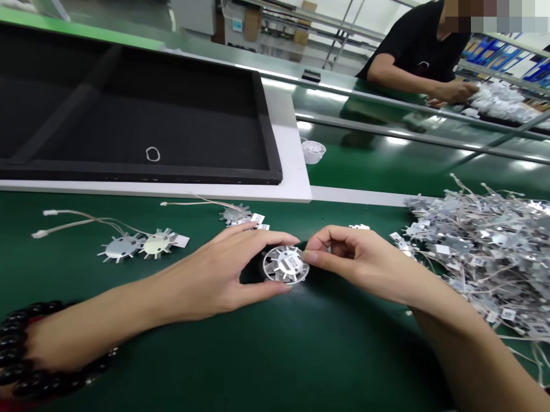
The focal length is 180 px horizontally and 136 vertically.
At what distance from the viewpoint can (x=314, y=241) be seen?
189mm

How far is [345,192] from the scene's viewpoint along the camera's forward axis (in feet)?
0.990

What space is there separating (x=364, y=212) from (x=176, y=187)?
0.301m

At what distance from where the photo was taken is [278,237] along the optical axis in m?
0.161

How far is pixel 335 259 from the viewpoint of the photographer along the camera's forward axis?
0.550ft

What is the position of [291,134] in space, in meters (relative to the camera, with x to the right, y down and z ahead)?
(0.033, -0.189, 0.349)

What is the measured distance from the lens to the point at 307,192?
10.92 inches

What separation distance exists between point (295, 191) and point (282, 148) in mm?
122

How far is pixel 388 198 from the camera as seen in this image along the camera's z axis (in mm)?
319

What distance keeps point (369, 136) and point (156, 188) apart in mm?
1442

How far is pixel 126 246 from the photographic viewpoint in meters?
0.196

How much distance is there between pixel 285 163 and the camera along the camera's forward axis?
0.306 meters

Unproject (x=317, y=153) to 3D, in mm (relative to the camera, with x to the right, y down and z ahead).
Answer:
(82, -134, 337)

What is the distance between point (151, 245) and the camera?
7.68 inches

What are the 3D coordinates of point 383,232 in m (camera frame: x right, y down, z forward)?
(0.171, 0.055, 0.274)
